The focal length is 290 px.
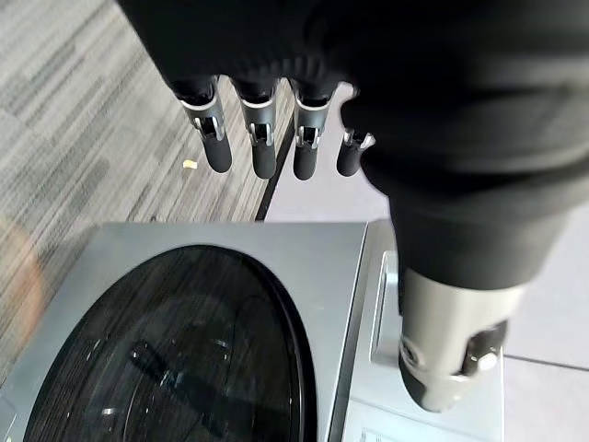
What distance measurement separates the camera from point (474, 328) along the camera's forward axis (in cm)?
7.5

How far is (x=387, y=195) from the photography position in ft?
0.223

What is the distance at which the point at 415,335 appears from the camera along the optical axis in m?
0.086

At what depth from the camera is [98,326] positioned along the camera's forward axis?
1.505 feet

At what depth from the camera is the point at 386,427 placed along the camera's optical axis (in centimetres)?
26.7

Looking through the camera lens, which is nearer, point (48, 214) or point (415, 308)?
point (415, 308)

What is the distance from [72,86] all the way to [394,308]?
0.798m

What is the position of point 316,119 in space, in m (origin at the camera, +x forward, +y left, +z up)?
(0.141, -0.007, 0.058)

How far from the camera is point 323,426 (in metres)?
0.287

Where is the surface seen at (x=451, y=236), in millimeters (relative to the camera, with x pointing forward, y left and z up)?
(61, -32, 0)

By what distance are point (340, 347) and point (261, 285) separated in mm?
128

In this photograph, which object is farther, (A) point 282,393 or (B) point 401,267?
(A) point 282,393

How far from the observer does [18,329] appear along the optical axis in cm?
55.6

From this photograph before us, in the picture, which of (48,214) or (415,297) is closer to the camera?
(415,297)

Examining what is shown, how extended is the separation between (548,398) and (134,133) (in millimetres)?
1178

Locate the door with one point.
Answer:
[185, 349]

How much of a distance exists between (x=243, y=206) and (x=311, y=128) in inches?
40.20

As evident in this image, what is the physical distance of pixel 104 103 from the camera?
685mm
